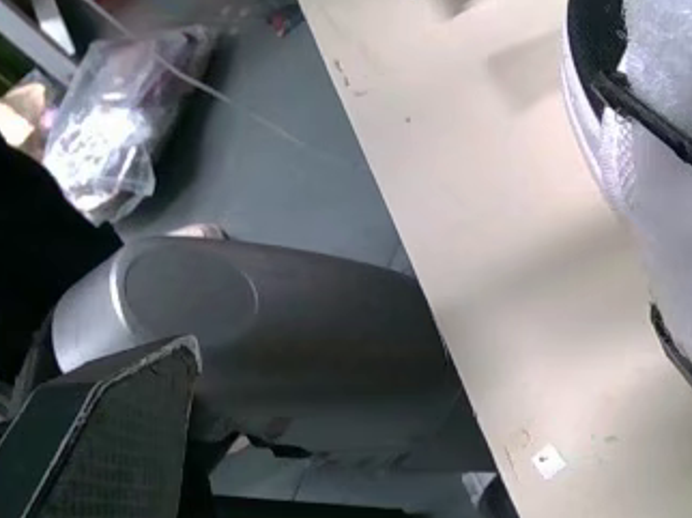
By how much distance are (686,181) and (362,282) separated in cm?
29.5

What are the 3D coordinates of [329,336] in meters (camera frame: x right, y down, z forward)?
(-0.006, 0.033, 0.358)

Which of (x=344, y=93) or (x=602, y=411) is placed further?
(x=344, y=93)

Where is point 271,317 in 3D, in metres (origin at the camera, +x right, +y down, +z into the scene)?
(-0.030, 0.024, 0.348)

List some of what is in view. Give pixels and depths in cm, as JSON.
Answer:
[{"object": "black loop bar", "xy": [688, 149], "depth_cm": 8.9}]

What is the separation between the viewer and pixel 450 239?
0.580 ft

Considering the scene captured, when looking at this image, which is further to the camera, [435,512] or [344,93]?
[435,512]

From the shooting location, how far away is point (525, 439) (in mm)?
151

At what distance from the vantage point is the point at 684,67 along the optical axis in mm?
85

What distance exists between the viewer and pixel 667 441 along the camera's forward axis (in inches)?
5.45

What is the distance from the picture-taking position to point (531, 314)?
0.16 metres

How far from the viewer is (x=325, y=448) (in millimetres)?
367

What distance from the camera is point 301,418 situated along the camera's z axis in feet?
1.15

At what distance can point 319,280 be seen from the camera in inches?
14.74

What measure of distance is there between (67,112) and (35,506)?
110.3 centimetres

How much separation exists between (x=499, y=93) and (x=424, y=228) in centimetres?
3.6

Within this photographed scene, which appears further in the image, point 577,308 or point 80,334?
point 80,334
